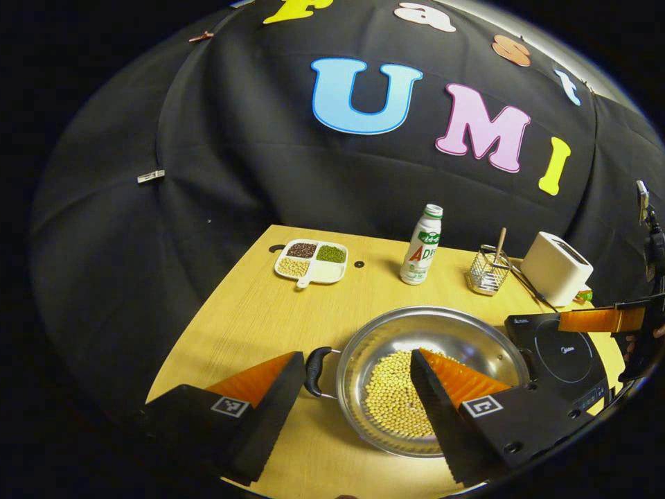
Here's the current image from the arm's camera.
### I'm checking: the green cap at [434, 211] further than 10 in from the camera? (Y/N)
Y.

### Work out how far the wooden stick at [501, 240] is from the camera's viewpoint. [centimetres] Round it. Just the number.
46

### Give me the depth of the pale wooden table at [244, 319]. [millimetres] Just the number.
359

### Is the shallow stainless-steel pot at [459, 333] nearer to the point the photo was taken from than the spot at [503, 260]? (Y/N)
Y.

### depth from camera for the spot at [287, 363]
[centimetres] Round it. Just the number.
12

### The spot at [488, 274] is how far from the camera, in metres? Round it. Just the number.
0.44

